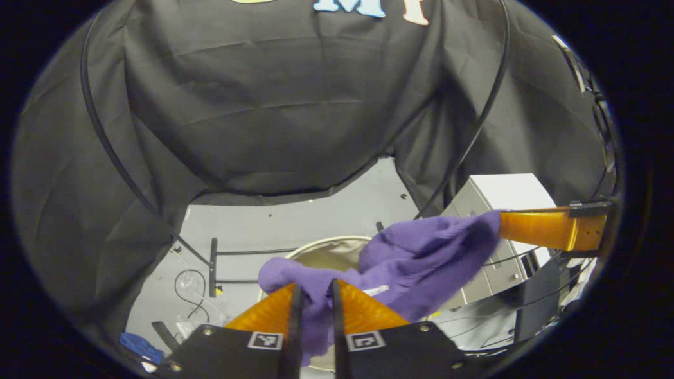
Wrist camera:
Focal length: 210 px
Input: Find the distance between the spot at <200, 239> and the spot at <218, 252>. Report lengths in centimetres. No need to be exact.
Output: Around 13 cm.
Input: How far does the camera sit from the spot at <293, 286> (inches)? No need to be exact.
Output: The camera is 5 in from the spot at <293, 286>.
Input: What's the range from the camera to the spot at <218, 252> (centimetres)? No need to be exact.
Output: Around 73 cm.
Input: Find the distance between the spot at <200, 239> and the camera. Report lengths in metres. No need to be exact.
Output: Around 0.76 m.
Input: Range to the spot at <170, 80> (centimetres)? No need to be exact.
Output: Roughly 48 cm from the viewpoint.
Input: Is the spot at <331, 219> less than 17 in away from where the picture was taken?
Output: No.
